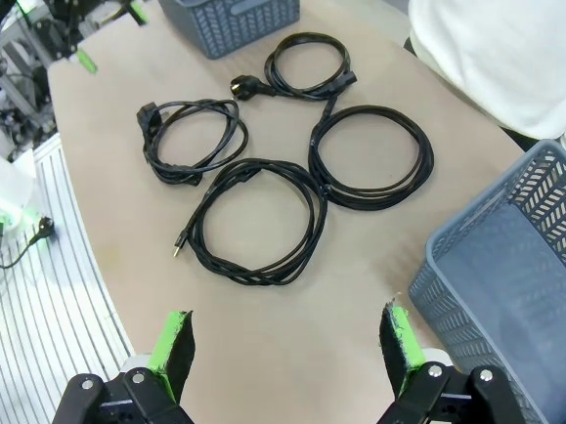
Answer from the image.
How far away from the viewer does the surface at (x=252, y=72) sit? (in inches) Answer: 22.1 inches
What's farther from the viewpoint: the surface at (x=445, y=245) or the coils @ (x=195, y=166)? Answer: the coils @ (x=195, y=166)
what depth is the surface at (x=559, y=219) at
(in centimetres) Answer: 33.6 centimetres
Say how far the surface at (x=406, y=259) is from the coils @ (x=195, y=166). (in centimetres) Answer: 29.8 centimetres
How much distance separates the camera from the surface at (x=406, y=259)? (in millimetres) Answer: 397 millimetres
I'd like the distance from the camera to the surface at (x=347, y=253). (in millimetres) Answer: 409 millimetres
